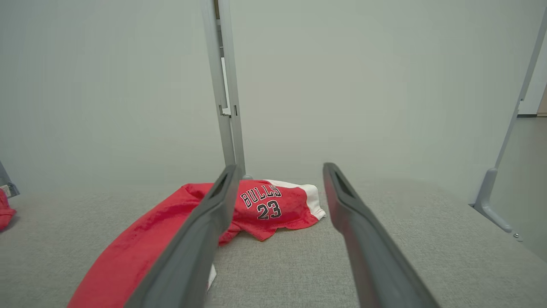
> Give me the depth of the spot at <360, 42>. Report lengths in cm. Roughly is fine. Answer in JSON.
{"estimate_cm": 63}
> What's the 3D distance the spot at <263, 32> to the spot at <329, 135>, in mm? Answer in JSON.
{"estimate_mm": 390}
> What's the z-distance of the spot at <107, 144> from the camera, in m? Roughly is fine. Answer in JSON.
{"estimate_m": 0.79}
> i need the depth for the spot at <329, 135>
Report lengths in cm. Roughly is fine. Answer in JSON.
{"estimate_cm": 73}
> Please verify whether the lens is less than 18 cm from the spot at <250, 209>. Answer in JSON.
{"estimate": false}
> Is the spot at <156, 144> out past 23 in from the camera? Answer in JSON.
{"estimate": true}
